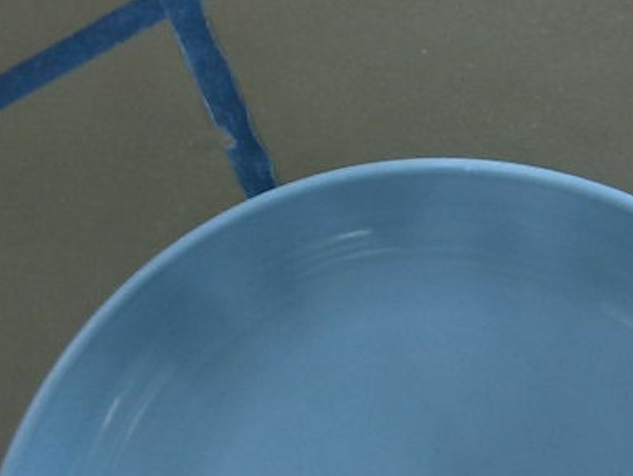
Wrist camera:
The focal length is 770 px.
how about point (90,103), is it farther than 30cm from the camera
Nope.
delta depth point (57,32) vs point (415,246)?
4.5cm.
Tell me the distance from the viewpoint to point (547,93).
18.0cm.
Looking at this photo, what's the depth of point (141,388)?
18.4cm.
Point (547,93) is how far from point (550,126)?
0.8cm.
What's the range from the camera to point (550,126)?
17.8cm.
